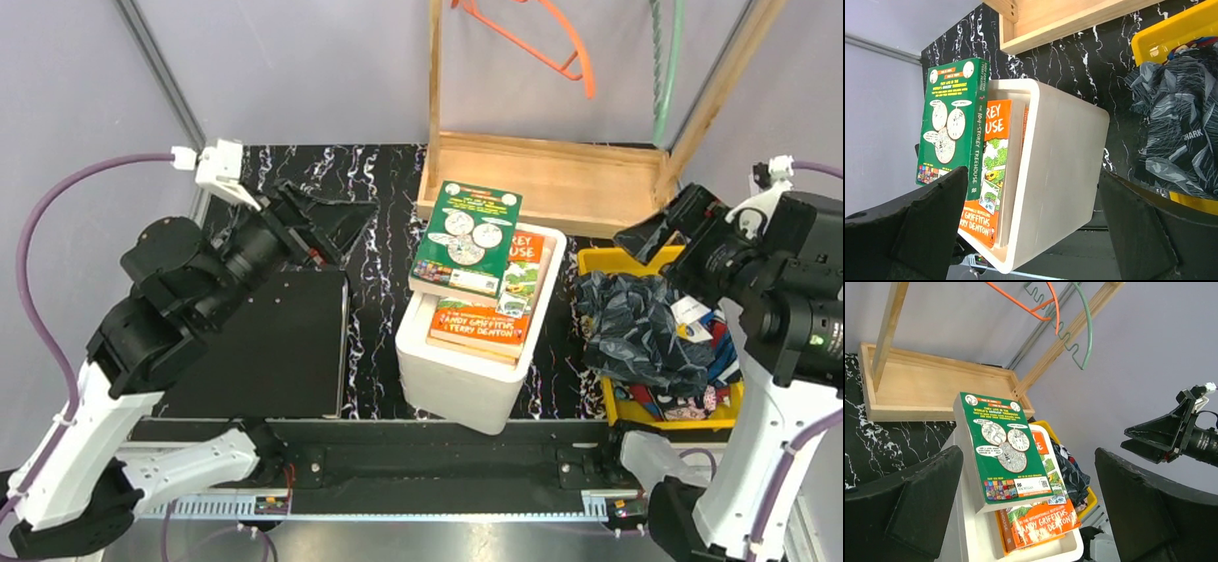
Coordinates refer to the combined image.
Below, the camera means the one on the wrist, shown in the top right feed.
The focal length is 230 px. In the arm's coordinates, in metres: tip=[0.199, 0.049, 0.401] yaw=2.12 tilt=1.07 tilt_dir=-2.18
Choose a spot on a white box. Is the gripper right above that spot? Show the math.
White box: at (1066, 175)
Spot straight below the gripper: (1145, 160)
Offset right in the picture ≈ -0.093 m
Offset up in the picture ≈ -0.022 m
Picture right, in the arm's axes = (cos(yaw), sin(yaw)) = (cos(2.12), sin(2.12)) = (-0.522, 0.853)
Picture up, in the arm's axes = (-sin(yaw), cos(yaw)) = (-0.853, -0.522)
Move = offset right × picture right + offset up × picture up = -0.093 × (-0.522, 0.853) + (-0.022) × (-0.853, -0.522) = (0.067, -0.068) m
Target = tip + move = (0.199, 0.049) + (0.067, -0.068) = (0.266, -0.019) m
Distance to move = √(0.067² + (-0.068)²) = 0.095 m
Lined up (within 0.02 m)? 0.095 ≥ 0.02, so no
